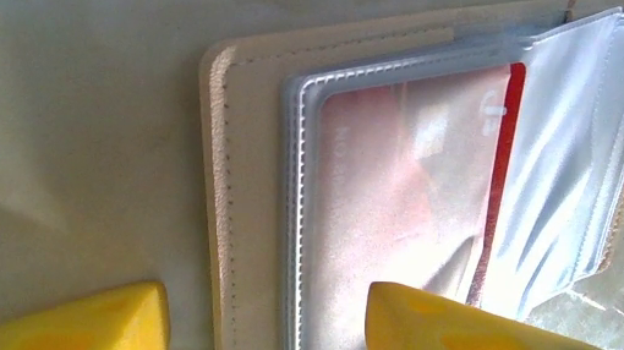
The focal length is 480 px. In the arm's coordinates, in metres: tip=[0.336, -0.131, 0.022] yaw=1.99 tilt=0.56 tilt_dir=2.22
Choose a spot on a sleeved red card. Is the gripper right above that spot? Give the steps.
Sleeved red card: pixel (417, 187)
Where the gripper would land: (264, 301)
Gap right in the image ≈ 0.032 m
Gap up in the image ≈ 0.021 m
Image right, in the arm's axes = (cos(yaw), sin(yaw)) = (cos(1.99), sin(1.99)) = (-0.407, 0.913)
Image up, in the arm's axes = (-sin(yaw), cos(yaw)) = (-0.913, -0.407)
Move = gap right × image right + gap up × image up = 0.032 × (-0.407, 0.913) + 0.021 × (-0.913, -0.407) = (-0.032, 0.021) m
New position = tip + move = (0.336, -0.131) + (-0.032, 0.021) = (0.304, -0.110) m
Length of the move = √((-0.032)² + 0.021²) = 0.038 m
Lined up (within 0.02 m)? 0.038 ≥ 0.02, so no
